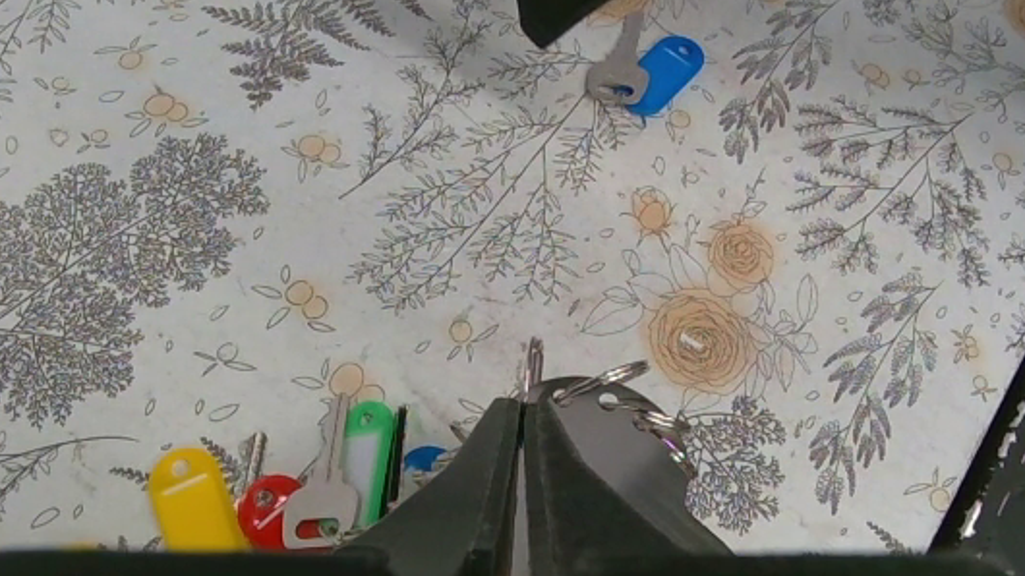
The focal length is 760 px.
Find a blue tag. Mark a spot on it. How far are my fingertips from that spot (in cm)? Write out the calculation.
Where the fingertips would meet: at (517, 413), depth: about 14.9 cm
Blue tag: at (672, 62), depth: about 30.1 cm
Ahead = object depth - fingertip depth = 30.1 - 14.9 = 15.2 cm
Right of the fingertips: about 5.8 cm
Down from the fingertips: about -12.2 cm
Distance = sqrt(ahead^2 + right^2 + down^2) = sqrt(15.2^2 + 5.8^2 + (-12.2)^2) = 20.3 cm
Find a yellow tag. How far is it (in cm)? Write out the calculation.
Position in the image: (190, 497)
Edge pixels: (157, 519), (228, 493)
Size in pixels = sqrt((228 - 157)^2 + (519 - 493)^2) = 76 px
Physical size: about 2.2 cm
Depth = focal length * physical size / size in pixels = 760 * 2.2 / 76 = 22.0 cm
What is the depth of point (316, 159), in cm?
28.4
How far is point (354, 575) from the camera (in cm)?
3.4
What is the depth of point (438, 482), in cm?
10.0
